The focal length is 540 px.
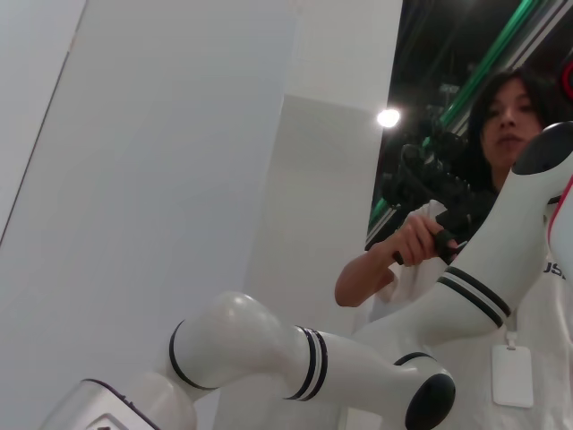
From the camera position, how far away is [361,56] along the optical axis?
2202 mm

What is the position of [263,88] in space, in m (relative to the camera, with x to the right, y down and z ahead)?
(-0.032, -0.241, 1.018)

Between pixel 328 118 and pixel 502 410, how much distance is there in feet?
4.328

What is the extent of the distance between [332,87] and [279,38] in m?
1.106

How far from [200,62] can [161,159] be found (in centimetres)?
20.7

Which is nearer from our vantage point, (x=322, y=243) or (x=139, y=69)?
(x=139, y=69)

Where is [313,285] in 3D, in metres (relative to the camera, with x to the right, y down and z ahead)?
(0.113, 0.231, 1.853)

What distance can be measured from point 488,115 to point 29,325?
0.978 metres

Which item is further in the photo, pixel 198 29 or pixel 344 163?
pixel 344 163

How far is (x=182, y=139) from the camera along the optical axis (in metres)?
0.957

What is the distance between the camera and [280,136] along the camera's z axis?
79.79 inches

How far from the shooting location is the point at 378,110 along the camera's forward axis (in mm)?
2128

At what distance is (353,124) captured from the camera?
208.9cm

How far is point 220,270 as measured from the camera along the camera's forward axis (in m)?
0.896

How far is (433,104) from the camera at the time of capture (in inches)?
216.24

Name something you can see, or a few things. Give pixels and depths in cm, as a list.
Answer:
- white wall panel [162, 180]: 92.8 cm
- person [500, 116]: 114.7 cm

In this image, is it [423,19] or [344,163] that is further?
[423,19]

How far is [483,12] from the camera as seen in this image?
422.1cm
